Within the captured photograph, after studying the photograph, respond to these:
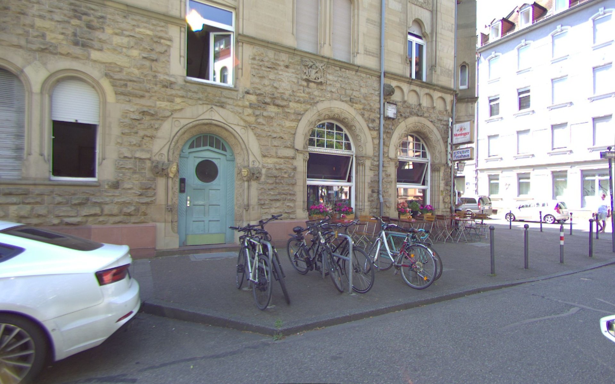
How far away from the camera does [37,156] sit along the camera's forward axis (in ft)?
20.1

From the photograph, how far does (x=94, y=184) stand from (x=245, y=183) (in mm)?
3248

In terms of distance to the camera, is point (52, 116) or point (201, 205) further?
point (201, 205)

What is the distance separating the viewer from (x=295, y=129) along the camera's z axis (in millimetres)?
8745

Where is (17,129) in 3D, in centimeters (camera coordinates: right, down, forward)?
(-565, -120, 610)

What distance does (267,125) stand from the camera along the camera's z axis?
8.37 metres

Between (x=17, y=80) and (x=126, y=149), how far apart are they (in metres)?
2.19

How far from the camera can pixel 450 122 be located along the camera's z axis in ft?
38.4

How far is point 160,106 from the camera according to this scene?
7.15 meters

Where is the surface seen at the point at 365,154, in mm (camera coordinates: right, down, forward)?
(1755, -1216, 9968)

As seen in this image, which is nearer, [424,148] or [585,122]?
[424,148]

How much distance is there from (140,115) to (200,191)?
2160 mm

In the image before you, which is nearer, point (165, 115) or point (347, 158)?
point (165, 115)

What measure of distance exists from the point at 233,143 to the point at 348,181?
3833mm

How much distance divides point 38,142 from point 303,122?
5.88 metres

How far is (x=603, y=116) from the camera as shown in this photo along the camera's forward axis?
22.7 metres

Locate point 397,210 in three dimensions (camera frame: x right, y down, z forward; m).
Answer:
(3.01, 0.55, 10.85)

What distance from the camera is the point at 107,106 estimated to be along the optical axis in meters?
6.69

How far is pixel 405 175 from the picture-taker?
1394cm

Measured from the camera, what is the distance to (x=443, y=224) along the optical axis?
10289 millimetres

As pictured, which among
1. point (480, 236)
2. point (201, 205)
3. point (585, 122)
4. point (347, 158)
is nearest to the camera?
point (201, 205)

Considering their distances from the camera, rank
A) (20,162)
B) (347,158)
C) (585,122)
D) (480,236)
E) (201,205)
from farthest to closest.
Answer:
(585,122)
(480,236)
(347,158)
(201,205)
(20,162)

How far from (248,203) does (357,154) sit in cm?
383
